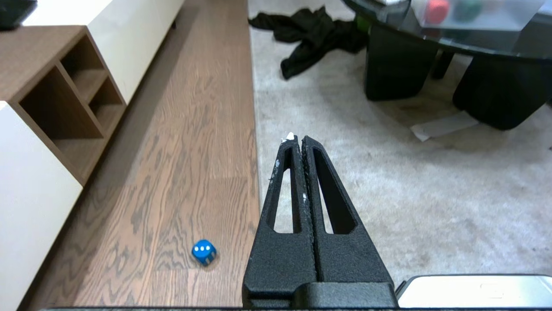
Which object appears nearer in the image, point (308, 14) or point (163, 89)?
point (163, 89)

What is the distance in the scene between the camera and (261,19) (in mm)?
1664

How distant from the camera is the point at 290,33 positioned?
1.533 meters

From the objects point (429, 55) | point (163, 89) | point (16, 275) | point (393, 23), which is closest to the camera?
point (16, 275)

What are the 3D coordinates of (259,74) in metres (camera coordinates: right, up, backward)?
(-0.078, 0.387, -1.332)

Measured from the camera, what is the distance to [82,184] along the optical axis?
0.775 metres

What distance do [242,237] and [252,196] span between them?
140 millimetres

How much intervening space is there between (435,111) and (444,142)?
176 mm

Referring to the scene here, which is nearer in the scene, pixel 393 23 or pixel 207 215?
pixel 393 23

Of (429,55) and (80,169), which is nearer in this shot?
(80,169)

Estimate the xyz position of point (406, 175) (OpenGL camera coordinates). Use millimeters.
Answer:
(430, -60, -922)

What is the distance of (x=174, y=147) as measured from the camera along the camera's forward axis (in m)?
1.033

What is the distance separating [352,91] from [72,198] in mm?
1078

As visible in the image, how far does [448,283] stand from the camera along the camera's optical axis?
46.2 cm

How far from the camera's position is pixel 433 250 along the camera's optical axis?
750 millimetres

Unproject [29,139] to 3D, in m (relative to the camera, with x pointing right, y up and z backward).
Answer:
(-0.531, 0.037, -0.601)

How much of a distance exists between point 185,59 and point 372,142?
102.8 cm

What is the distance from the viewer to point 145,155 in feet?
3.315

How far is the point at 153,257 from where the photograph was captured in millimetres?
757

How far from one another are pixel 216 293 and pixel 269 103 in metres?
0.761

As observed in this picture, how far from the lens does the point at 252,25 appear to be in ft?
5.533

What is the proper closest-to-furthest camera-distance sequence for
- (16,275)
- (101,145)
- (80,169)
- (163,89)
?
(16,275) < (80,169) < (101,145) < (163,89)

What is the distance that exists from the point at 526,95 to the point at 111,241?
1.385 metres
